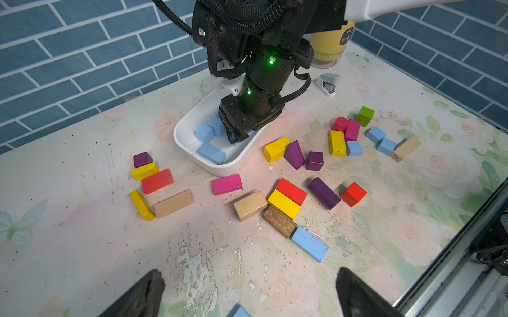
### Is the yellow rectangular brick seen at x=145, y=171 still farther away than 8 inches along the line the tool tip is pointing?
Yes.

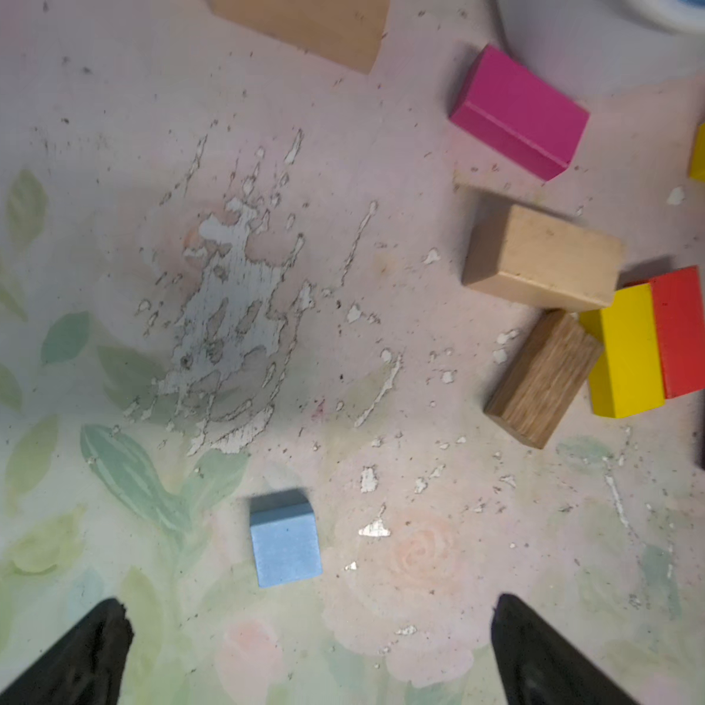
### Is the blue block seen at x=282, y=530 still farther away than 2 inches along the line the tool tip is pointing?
Yes.

